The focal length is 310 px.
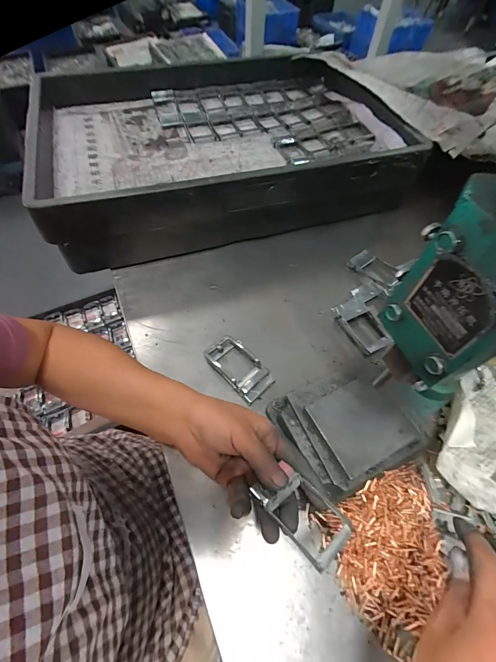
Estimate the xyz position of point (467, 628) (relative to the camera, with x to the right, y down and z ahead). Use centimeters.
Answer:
(11.9, 16.1, 16.9)

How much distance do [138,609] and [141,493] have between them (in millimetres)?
126

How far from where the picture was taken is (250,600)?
258mm

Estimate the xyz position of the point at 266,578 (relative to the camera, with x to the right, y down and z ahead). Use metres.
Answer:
(0.016, 0.210, 0.265)

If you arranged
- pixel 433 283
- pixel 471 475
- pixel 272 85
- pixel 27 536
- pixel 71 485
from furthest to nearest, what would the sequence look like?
pixel 272 85 > pixel 471 475 > pixel 71 485 > pixel 27 536 > pixel 433 283

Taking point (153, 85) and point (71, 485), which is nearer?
point (71, 485)

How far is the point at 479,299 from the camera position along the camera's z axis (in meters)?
0.137

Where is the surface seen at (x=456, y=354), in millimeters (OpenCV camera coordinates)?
(104, 12, 155)

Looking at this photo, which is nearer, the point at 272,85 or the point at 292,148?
the point at 292,148

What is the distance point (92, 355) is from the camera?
31.9 centimetres

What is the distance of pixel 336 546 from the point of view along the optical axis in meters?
0.220

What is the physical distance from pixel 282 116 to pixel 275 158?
116 mm

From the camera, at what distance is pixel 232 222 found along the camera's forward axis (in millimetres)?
424

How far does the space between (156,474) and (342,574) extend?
0.311 m

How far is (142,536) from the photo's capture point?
0.364m

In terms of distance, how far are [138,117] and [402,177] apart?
0.434m

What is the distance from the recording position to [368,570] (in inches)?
10.43

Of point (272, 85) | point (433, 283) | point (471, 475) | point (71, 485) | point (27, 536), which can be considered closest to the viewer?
point (433, 283)

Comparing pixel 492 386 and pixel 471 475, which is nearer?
pixel 471 475

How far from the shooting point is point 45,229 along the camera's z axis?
352 mm

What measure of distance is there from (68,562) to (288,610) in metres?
0.175

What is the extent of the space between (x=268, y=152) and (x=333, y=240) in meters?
0.175

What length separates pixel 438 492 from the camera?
30.0 cm
